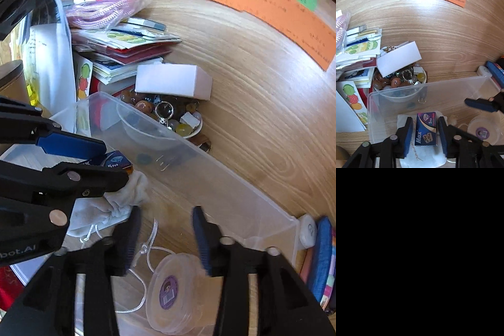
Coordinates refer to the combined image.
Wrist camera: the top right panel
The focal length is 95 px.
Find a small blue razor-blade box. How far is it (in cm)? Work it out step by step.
Pixel: (427, 130)
Endpoints: (415, 129), (436, 129)
Apparent size = 436 - 415 = 21 px
Actual size ~ 2.6 cm
Depth = focal length * actual size / apparent size = 95 * 2.6 / 21 = 11.8 cm
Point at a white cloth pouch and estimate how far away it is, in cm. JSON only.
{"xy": [424, 159], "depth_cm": 10.5}
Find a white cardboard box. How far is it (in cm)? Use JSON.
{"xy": [398, 59], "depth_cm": 13.5}
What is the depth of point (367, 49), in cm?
8.3
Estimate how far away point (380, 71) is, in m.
0.138
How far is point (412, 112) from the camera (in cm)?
19.9
